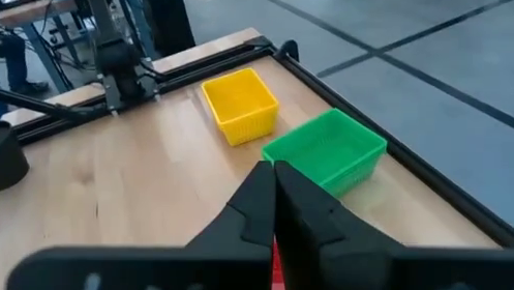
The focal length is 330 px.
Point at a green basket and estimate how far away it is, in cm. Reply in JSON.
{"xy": [333, 149], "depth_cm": 55.9}
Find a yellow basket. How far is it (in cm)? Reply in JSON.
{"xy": [241, 100], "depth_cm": 71.6}
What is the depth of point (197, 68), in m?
0.88
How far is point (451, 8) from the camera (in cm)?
285.4
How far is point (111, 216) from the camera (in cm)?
55.3
